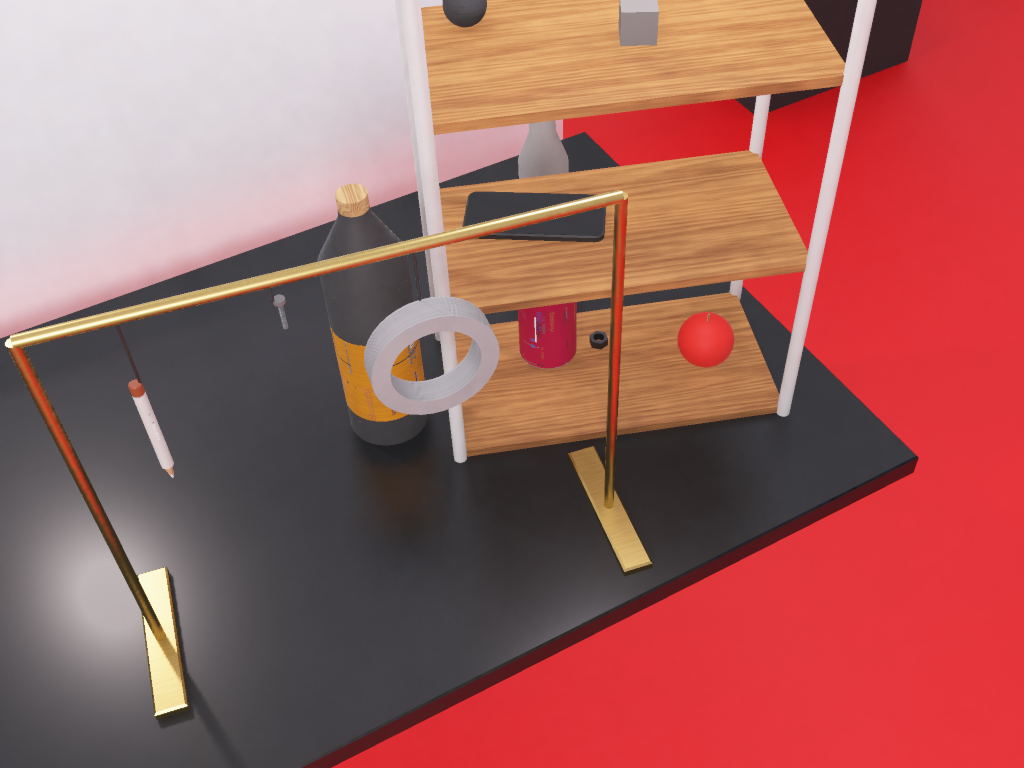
[request] Tell me the distance from the viewpoint to the pen near (x=151, y=425). Use m.
[reply] The pen near (x=151, y=425) has a depth from the camera of 0.89 m.
[request] the depth at the nut near (x=598, y=336) (m)?
[reply] The distance between the lens and the nut near (x=598, y=336) is 1.34 m.
[request] In three-dimensional space, how far apart are the nut near (x=598, y=336) and the phone near (x=546, y=231) (m)?
[reply] A string stretched from the nut near (x=598, y=336) to the phone near (x=546, y=231) would measure 0.23 m.
[request] What is the Euclidean distance between the pen near (x=151, y=425) and the bottle near (x=363, y=311) (m)?
[reply] In the real scene, the pen near (x=151, y=425) and the bottle near (x=363, y=311) are separated by 0.28 m, point to point.
[request] Does the camera see the spot at pixel (x=526, y=174) from a shorter distance than the phone near (x=546, y=231)?
[reply] No.
[request] How far is the bottle near (x=363, y=311) from where the picture was taken (m)?
[reply] The distance from the camera to the bottle near (x=363, y=311) is 1.11 m.
